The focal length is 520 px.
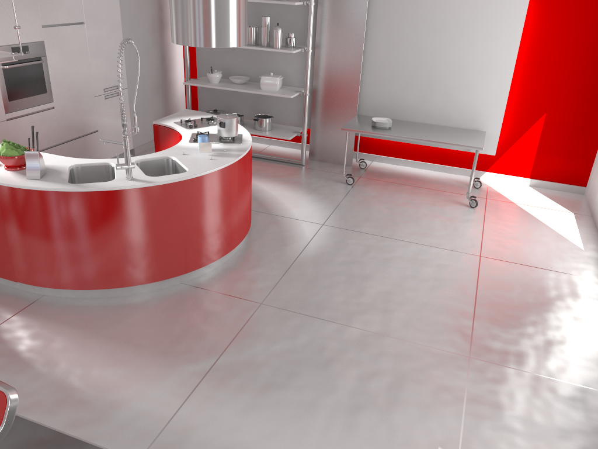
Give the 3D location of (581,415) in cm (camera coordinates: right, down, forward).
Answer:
(163, 110, 300)

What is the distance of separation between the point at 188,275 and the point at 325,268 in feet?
3.70

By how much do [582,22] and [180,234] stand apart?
486 cm

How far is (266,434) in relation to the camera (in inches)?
109

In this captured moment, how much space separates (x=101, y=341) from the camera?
3.38 metres

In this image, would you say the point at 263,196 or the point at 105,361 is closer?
the point at 105,361

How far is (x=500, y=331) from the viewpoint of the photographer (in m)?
3.68

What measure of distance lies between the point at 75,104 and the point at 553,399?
5.24 metres

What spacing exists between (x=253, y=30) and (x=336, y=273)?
11.0 ft

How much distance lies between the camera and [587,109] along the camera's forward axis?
232 inches

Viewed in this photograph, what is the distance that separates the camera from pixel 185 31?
13.7 ft

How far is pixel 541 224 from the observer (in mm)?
5382

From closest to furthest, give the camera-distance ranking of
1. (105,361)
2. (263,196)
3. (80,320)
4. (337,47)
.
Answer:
(105,361)
(80,320)
(263,196)
(337,47)

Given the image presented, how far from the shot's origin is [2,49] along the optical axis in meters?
4.66

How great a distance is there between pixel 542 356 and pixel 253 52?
500 centimetres

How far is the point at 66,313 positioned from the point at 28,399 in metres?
0.82

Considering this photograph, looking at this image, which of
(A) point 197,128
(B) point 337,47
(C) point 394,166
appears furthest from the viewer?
(C) point 394,166

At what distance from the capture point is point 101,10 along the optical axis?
225 inches

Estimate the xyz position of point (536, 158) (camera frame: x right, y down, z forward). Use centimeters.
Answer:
(288, -80, 628)

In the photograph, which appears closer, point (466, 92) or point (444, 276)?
point (444, 276)

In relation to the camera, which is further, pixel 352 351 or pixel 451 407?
pixel 352 351

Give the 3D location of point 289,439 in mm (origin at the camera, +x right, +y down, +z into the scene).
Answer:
(-48, 1136, 2741)

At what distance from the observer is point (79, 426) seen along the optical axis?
275 centimetres
